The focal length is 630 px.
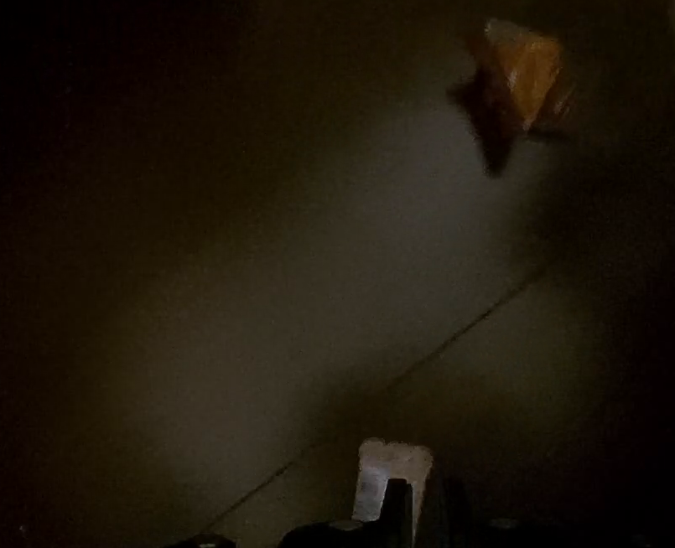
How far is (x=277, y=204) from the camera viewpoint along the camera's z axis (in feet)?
0.781

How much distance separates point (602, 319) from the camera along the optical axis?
0.234m

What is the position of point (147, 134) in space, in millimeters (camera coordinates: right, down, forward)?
(-78, -57, 241)

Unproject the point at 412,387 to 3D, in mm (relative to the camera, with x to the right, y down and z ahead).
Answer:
(28, 42, 228)

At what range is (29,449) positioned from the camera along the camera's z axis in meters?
0.218

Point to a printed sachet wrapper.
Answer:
[393,469]

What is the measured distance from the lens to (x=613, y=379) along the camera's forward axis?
230 millimetres

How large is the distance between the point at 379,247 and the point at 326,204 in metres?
0.026

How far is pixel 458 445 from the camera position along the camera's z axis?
0.736ft

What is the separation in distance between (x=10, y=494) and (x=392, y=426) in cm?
15.7

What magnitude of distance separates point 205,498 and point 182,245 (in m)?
0.096

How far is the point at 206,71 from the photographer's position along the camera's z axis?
9.78 inches

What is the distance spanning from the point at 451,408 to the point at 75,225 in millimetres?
164

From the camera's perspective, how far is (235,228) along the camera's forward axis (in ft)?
0.772

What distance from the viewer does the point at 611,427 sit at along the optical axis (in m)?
0.226
